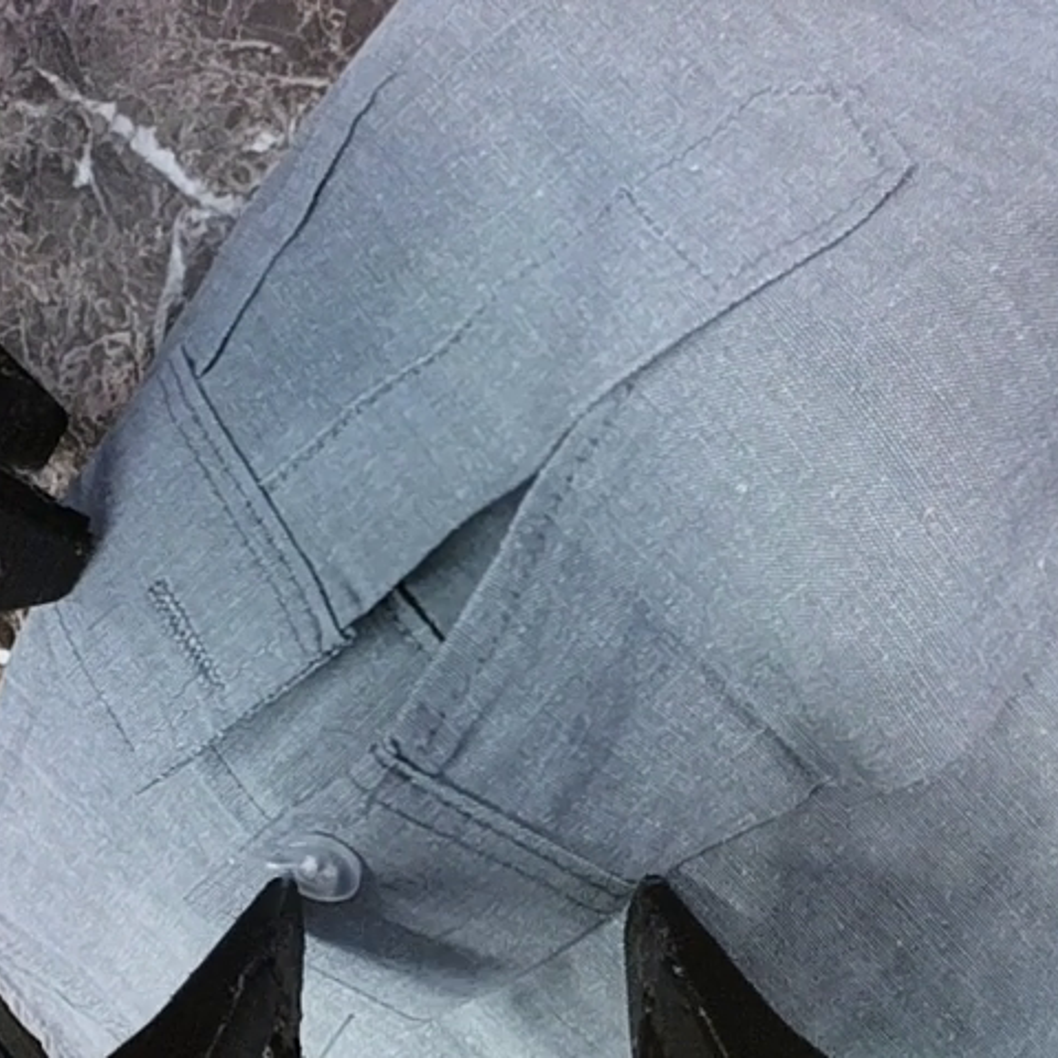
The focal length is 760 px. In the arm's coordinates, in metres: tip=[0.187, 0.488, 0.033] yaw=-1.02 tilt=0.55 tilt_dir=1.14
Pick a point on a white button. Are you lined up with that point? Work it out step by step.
White button: at (318, 860)
Spot straight below the gripper: (488, 882)
Offset right in the image ≈ -0.029 m
Offset up in the image ≈ -0.001 m
Image right, in the arm's axes = (cos(yaw), sin(yaw)) = (cos(-1.02), sin(-1.02)) = (0.523, -0.852)
Image up, in the arm's axes = (-sin(yaw), cos(yaw)) = (0.852, 0.523)
Move = offset right × image right + offset up × image up = -0.029 × (0.523, -0.852) + (-0.001) × (0.852, 0.523) = (-0.016, 0.024) m
Target = tip + move = (0.187, 0.488) + (-0.016, 0.024) = (0.171, 0.512) m
Distance to move = √((-0.016)² + 0.024²) = 0.029 m
Lined up (within 0.02 m)? 0.029 ≥ 0.02, so no
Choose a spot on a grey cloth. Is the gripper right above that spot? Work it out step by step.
Grey cloth: at (750, 329)
Spot straight below the gripper: (488, 882)
Offset right in the image ≈ 0.037 m
Offset up in the image ≈ 0.077 m
Image right, in the arm's axes = (cos(yaw), sin(yaw)) = (cos(-1.02), sin(-1.02)) = (0.523, -0.852)
Image up, in the arm's axes = (-sin(yaw), cos(yaw)) = (0.852, 0.523)
Move = offset right × image right + offset up × image up = 0.037 × (0.523, -0.852) + 0.077 × (0.852, 0.523) = (0.085, 0.009) m
Target = tip + move = (0.187, 0.488) + (0.085, 0.009) = (0.272, 0.497) m
Distance to move = √(0.085² + 0.009²) = 0.085 m
Lined up (within 0.02 m)? 0.085 ≥ 0.02, so no
